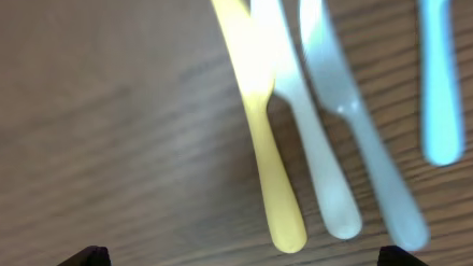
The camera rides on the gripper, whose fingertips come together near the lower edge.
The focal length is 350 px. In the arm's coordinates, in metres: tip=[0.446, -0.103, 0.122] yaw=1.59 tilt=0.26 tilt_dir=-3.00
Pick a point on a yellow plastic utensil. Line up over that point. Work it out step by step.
Yellow plastic utensil: pixel (255, 74)
Where the gripper would land: (246, 154)
Error right in the image ≈ 0.004 m
Error up in the image ≈ 0.049 m
Image right, in the arm's axes = (cos(yaw), sin(yaw)) = (cos(1.59), sin(1.59)) = (-0.019, 1.000)
Image up, in the arm's axes = (-sin(yaw), cos(yaw)) = (-1.000, -0.019)
Move = error right · image right + error up · image up = 0.004 · (-0.019, 1.000) + 0.049 · (-1.000, -0.019) = (-0.049, 0.003) m
New position = tip + move = (0.446, -0.103) + (-0.049, 0.003) = (0.397, -0.100) m
Distance to move = √((-0.049)² + 0.003²) = 0.049 m
Lined up already (within 0.02 m)? 0.049 ≥ 0.02, so no
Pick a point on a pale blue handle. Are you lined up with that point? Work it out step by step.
Pale blue handle: pixel (443, 113)
Where the gripper would land: (246, 154)
Error right in the image ≈ 0.115 m
Error up in the image ≈ 0.028 m
Image right, in the arm's axes = (cos(yaw), sin(yaw)) = (cos(1.59), sin(1.59)) = (-0.019, 1.000)
Image up, in the arm's axes = (-sin(yaw), cos(yaw)) = (-1.000, -0.019)
Move = error right · image right + error up · image up = 0.115 · (-0.019, 1.000) + 0.028 · (-1.000, -0.019) = (-0.030, 0.114) m
New position = tip + move = (0.446, -0.103) + (-0.030, 0.114) = (0.416, 0.011) m
Distance to move = √((-0.030)² + 0.114²) = 0.118 m
Lined up (within 0.02 m)? 0.118 ≥ 0.02, so no
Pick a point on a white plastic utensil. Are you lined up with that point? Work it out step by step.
White plastic utensil: pixel (339, 93)
Where the gripper would land: (246, 154)
Error right in the image ≈ 0.055 m
Error up in the image ≈ 0.039 m
Image right, in the arm's axes = (cos(yaw), sin(yaw)) = (cos(1.59), sin(1.59)) = (-0.019, 1.000)
Image up, in the arm's axes = (-sin(yaw), cos(yaw)) = (-1.000, -0.019)
Move = error right · image right + error up · image up = 0.055 · (-0.019, 1.000) + 0.039 · (-1.000, -0.019) = (-0.040, 0.054) m
New position = tip + move = (0.446, -0.103) + (-0.040, 0.054) = (0.406, -0.049) m
Distance to move = √((-0.040)² + 0.054²) = 0.067 m
Lined up (within 0.02 m)? 0.067 ≥ 0.02, so no
